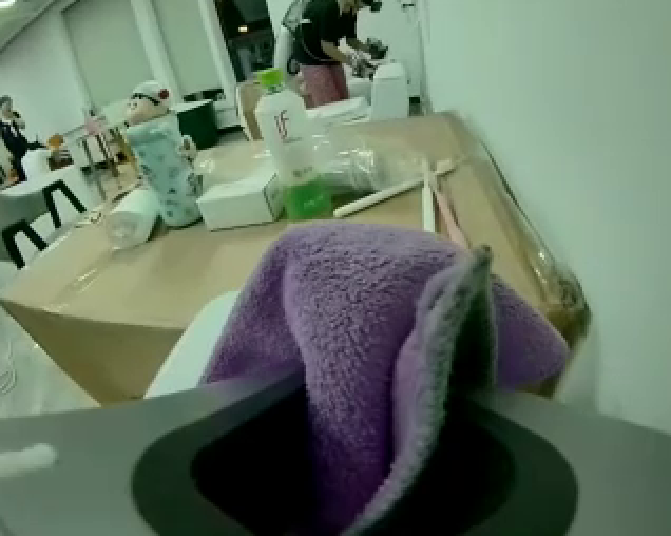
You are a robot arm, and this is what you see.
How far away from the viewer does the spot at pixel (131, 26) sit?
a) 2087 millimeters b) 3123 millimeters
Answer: b
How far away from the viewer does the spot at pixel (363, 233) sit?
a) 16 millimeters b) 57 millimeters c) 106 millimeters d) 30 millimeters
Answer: c
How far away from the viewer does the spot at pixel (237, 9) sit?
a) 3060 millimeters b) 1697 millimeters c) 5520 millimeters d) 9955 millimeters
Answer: a
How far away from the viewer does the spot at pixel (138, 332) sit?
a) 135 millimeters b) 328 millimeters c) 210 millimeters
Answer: b
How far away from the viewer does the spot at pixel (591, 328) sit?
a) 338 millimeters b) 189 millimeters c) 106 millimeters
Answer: b
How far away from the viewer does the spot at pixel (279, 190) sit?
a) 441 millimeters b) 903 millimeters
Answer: a
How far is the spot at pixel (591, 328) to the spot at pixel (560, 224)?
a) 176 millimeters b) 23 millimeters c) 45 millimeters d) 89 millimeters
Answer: d
